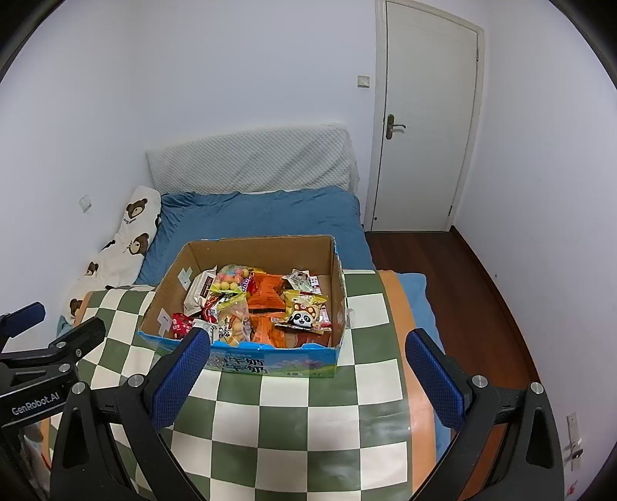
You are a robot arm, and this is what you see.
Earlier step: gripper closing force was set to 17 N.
**Between the box @ column 185, row 266 and the panda packet @ column 305, row 314, what's the distance? Round it. Use a full sentence.**
The Euclidean distance from the box @ column 185, row 266 to the panda packet @ column 305, row 314 measures 0.29 m.

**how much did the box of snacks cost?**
Can't tell from the photo.

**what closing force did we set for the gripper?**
The gripper closing force was set to 17 N.

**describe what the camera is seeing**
Two robot arms with blue-padded grippers reach toward an open cardboard box of colorful snack packets on a checkered table, with a bed and a door behind it.

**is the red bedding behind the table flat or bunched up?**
The bedding behind the table is blue, not red.

**Any idea how far pixel column 459, row 244 is from the white door @ column 428, row 123? Round it. Use a full sentence.**
From pixel column 459, row 244 to the white door @ column 428, row 123 it is 1.10 m.

